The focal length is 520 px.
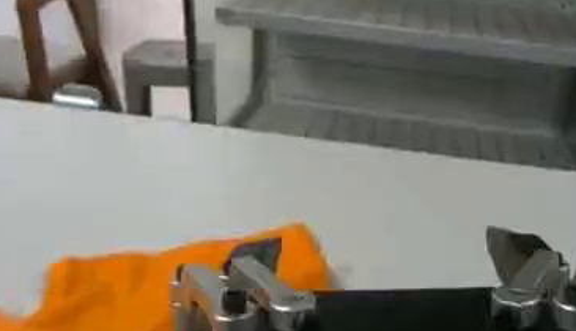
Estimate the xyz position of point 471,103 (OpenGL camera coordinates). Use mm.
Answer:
(534, 180, -1450)

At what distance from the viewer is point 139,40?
195.7cm

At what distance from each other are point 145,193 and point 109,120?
0.460 feet

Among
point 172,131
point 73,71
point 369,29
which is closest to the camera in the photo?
point 172,131

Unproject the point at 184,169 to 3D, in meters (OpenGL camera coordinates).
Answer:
(-0.081, -0.002, -0.445)

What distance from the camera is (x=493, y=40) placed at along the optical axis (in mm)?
1052

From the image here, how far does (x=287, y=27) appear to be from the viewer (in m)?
1.17

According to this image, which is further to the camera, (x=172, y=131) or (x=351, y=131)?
(x=351, y=131)

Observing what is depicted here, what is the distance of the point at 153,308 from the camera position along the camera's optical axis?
0.31 metres

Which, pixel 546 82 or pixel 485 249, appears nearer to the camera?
pixel 485 249

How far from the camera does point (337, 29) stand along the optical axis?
1129 millimetres

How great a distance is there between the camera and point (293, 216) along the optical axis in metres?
0.39

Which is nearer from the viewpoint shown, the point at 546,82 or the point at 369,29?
the point at 369,29

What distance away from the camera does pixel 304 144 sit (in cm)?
48.6

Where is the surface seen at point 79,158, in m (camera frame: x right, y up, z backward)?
(-0.167, 0.007, -0.460)

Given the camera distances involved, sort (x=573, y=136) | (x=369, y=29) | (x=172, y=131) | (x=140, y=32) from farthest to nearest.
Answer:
(x=140, y=32) → (x=573, y=136) → (x=369, y=29) → (x=172, y=131)

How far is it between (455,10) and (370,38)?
0.952ft

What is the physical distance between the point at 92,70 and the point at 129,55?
0.11 metres

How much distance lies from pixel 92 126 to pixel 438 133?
113.0cm

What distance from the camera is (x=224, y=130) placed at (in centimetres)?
51.2

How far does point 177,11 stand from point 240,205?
63.00 inches

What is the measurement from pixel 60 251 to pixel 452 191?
28.3 centimetres

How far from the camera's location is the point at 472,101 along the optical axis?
56.96 inches
